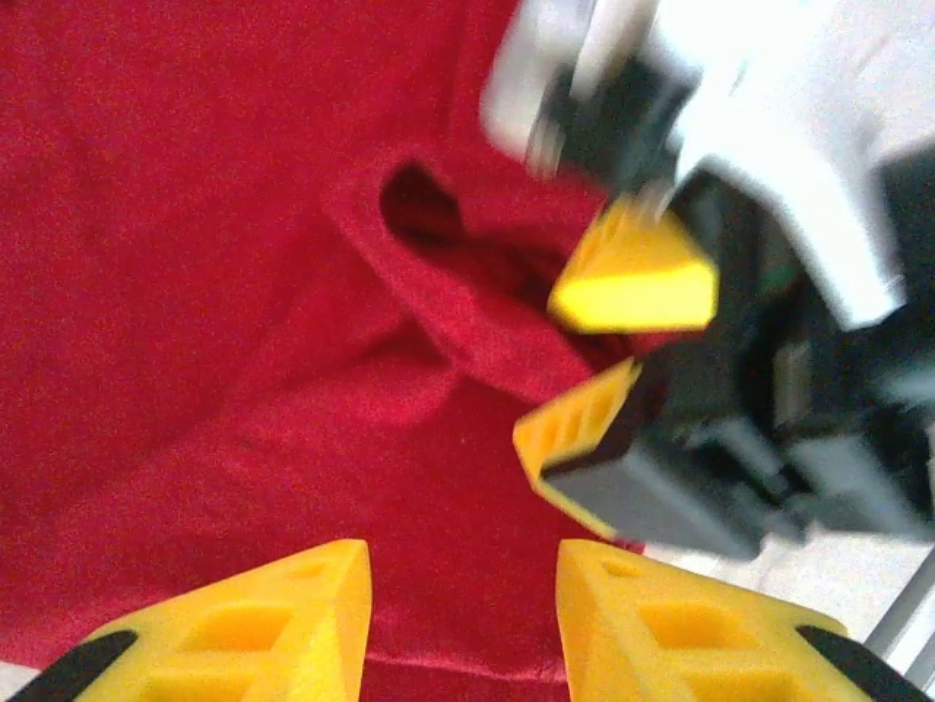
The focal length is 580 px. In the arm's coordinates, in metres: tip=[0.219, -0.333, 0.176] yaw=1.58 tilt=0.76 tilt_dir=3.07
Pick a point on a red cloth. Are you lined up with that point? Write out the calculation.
Red cloth: at (278, 337)
Spot straight below the gripper: (434, 547)
Gap right in the image: about -0.068 m
Gap up in the image: about 0.088 m
Image right, in the arm's axes = (cos(yaw), sin(yaw)) = (cos(1.58), sin(1.58)) = (-0.009, 1.000)
Image up, in the arm's axes = (-sin(yaw), cos(yaw)) = (-1.000, -0.009)
Move = gap right * image right + gap up * image up = -0.068 * (-0.009, 1.000) + 0.088 * (-1.000, -0.009) = (-0.087, -0.069) m
Target = tip + move = (0.219, -0.333) + (-0.087, -0.069) = (0.132, -0.402) m
Distance to move = sqrt((-0.087)^2 + (-0.069)^2) = 0.111 m
Lined up (within 0.02 m)? 0.111 >= 0.02, so no
